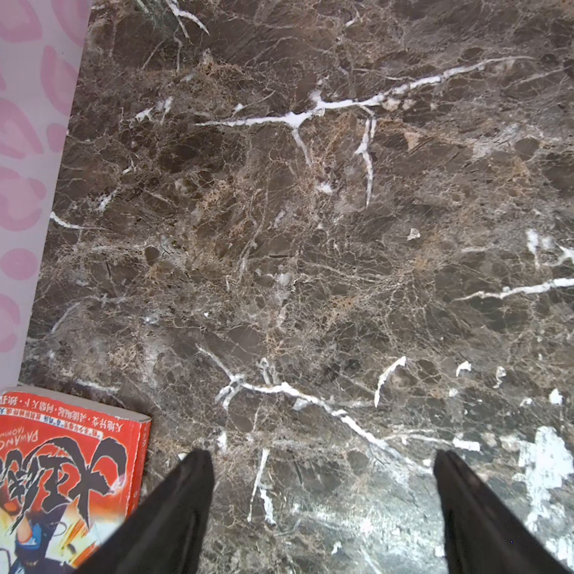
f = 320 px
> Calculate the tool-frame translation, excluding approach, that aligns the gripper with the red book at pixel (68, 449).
left by 0.220 metres, down by 0.157 metres
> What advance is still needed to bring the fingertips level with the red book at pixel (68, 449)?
0.128 metres
